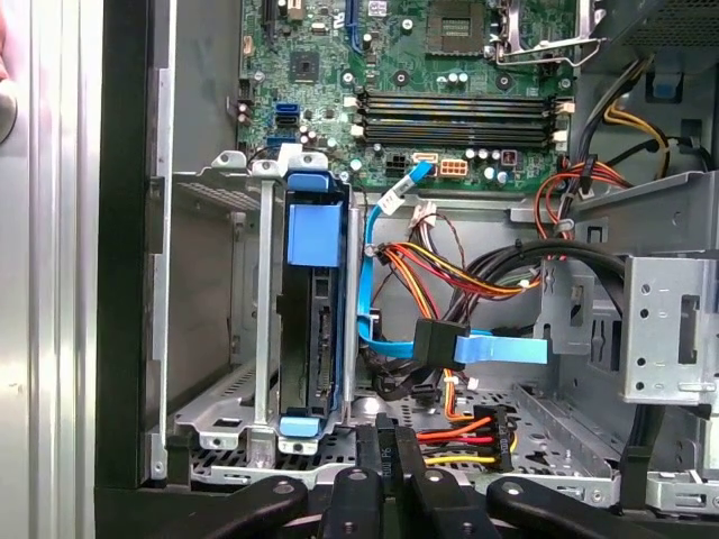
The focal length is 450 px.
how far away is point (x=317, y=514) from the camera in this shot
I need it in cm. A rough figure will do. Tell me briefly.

Looks like 10 centimetres.

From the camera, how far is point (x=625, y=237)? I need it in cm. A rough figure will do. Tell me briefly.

25 centimetres from the camera.

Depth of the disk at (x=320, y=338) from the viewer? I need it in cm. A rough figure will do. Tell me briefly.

About 20 centimetres from the camera.

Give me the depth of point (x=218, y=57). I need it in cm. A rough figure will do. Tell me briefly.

30 centimetres or so.

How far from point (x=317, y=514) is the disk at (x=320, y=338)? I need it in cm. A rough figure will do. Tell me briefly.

Around 10 centimetres.

